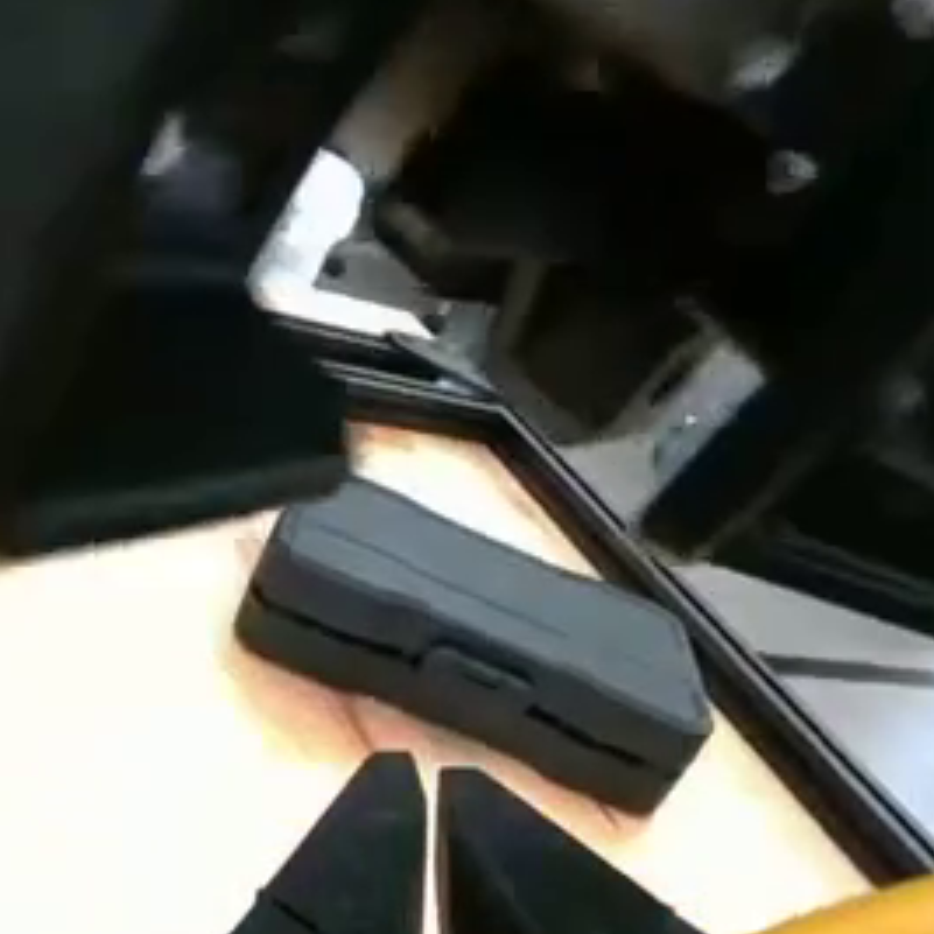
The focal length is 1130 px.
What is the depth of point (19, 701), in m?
0.306
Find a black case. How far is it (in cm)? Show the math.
Pixel: (400, 606)
Edges: (267, 549), (706, 734)
Size in pixels = sqrt((706 - 267)^2 + (734 - 549)^2) = 476 px
Real size: about 15.0 cm
Distance = focal length * real size / size in pixels = 1130 * 15.0 / 476 = 35.6 cm
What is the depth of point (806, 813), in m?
0.414
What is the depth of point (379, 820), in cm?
9.0
